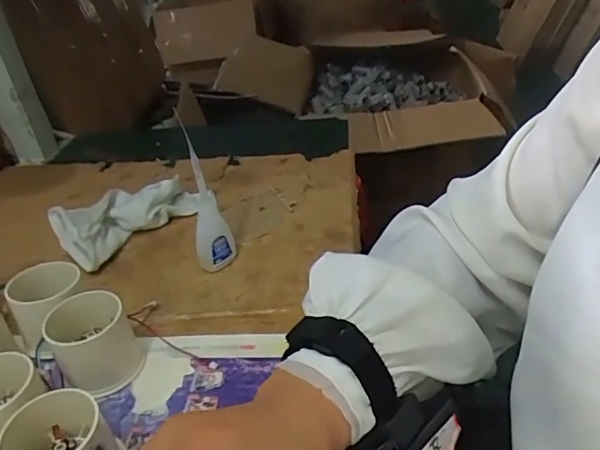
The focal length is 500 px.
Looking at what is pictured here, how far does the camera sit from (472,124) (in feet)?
4.014

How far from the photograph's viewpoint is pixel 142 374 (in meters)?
0.353

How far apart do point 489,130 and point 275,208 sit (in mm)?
866

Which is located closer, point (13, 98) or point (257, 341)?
point (257, 341)

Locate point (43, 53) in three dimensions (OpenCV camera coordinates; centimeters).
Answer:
(-43.8, -29.4, 86.3)

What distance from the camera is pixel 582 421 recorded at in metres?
0.218

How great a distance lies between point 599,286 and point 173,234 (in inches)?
14.99

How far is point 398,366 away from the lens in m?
0.284

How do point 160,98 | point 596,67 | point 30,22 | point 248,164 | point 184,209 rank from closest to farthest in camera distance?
point 596,67 → point 184,209 → point 248,164 → point 30,22 → point 160,98

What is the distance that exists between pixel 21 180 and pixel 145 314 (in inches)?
13.22

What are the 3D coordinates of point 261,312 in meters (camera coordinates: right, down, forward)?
(-0.030, 0.068, 0.392)

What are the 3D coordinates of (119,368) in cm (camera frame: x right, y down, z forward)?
(-12.7, 10.1, 35.3)

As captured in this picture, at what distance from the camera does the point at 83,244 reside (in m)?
0.445

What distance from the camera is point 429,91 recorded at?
1783mm

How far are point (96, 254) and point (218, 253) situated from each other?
116 millimetres

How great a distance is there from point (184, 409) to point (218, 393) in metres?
0.023

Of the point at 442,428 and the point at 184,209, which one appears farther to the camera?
the point at 184,209

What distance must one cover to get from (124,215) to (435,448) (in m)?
0.352

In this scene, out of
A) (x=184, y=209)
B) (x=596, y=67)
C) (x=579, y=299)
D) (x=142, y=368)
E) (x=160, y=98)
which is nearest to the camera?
(x=579, y=299)

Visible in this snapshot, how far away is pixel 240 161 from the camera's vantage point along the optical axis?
24.35 inches

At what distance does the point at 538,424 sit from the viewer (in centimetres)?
24.2

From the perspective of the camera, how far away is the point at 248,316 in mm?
390

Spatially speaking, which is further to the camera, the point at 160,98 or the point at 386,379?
the point at 160,98
